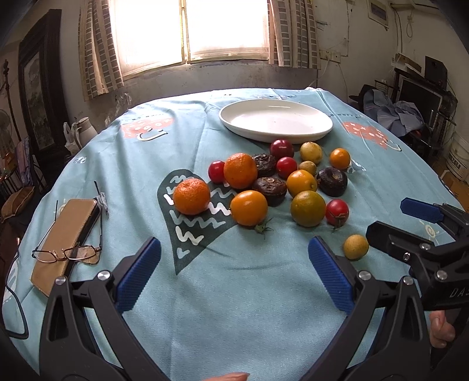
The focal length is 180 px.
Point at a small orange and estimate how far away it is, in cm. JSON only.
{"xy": [248, 207], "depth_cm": 18.0}
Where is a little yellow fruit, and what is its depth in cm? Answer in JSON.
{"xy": [355, 246], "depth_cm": 13.8}
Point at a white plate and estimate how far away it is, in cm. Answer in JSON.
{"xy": [267, 121], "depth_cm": 40.8}
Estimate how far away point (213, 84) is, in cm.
108.1
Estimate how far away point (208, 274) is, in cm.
15.1
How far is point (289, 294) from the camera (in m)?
0.129
